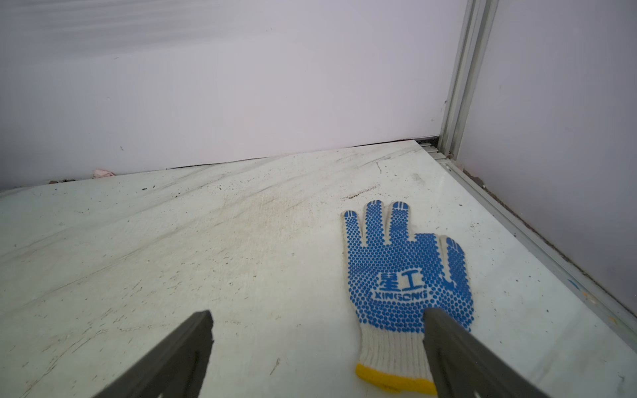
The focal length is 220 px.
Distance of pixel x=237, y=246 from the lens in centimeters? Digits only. 28.1
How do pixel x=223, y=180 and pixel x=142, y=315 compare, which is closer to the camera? pixel x=142, y=315
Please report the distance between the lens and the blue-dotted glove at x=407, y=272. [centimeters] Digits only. 22.0
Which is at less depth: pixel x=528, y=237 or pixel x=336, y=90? pixel x=528, y=237
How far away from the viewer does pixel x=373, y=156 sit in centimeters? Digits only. 43.9
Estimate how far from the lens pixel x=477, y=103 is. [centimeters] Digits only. 38.5
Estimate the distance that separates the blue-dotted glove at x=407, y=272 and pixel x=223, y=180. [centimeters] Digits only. 33.7
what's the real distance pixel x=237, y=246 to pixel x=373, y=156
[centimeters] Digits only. 29.5
